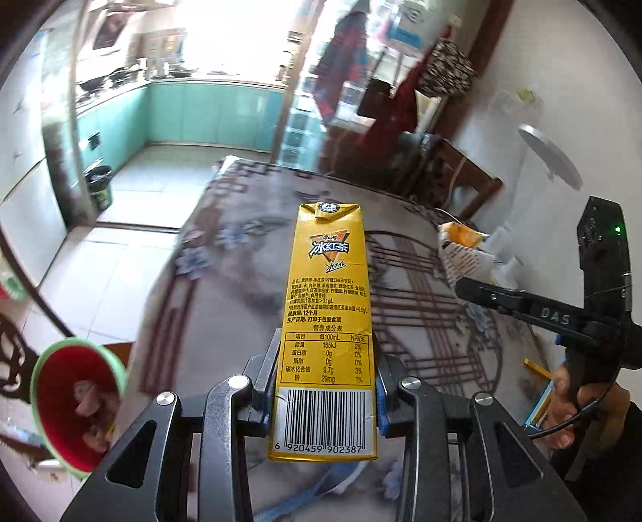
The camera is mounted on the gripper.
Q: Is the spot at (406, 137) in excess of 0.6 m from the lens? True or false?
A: true
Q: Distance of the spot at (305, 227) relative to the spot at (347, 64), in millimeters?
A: 993 mm
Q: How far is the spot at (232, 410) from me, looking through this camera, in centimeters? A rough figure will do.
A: 6 cm
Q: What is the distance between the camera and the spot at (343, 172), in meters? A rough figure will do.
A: 1.14 m
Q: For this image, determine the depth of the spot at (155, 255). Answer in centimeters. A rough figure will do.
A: 117 cm
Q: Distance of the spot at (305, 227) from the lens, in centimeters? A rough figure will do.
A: 13 cm
